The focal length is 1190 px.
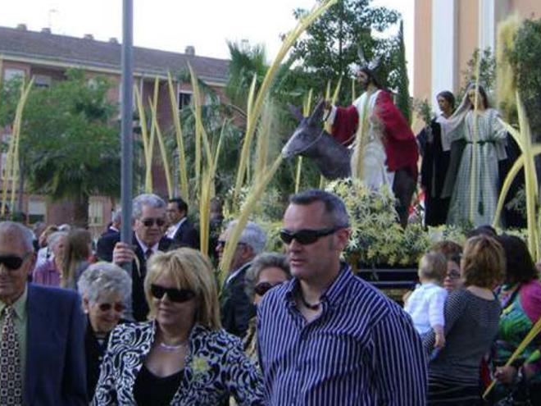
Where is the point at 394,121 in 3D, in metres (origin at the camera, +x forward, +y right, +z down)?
(11.52, 1.20, -0.78)

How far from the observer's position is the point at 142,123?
958 cm

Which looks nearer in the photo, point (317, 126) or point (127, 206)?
point (127, 206)

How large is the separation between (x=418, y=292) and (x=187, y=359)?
2.71 metres

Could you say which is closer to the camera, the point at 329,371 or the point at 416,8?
the point at 329,371

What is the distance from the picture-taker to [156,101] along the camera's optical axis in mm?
10850

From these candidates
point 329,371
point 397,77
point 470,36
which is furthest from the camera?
point 470,36

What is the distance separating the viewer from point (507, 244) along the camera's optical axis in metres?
7.28

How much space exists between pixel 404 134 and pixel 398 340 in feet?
25.4

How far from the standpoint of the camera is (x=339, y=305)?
4.05 meters

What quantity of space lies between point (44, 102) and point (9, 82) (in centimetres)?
217

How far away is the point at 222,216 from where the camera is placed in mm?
12025

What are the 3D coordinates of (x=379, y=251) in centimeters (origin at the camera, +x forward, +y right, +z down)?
(1008, 92, 41)

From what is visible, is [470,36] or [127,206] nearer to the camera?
[127,206]

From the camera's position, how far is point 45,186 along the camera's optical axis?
4803cm

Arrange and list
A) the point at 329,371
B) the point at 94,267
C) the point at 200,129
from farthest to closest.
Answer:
1. the point at 200,129
2. the point at 94,267
3. the point at 329,371

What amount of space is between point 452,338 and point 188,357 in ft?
7.79

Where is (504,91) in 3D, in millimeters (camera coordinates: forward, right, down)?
(15235, 2976, -1418)

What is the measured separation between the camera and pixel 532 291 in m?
7.29

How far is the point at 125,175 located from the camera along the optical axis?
6121mm

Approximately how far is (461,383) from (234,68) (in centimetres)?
2281

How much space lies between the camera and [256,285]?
20.3 feet

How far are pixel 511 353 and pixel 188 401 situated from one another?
10.9 feet
